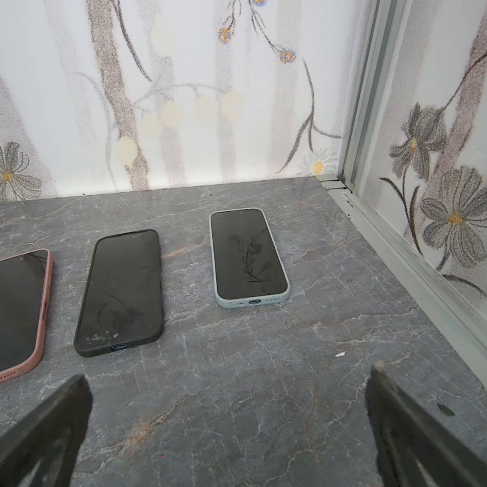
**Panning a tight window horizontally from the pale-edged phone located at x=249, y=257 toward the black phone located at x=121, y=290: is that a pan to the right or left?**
Left

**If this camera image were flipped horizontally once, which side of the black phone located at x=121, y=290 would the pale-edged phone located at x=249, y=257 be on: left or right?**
Left

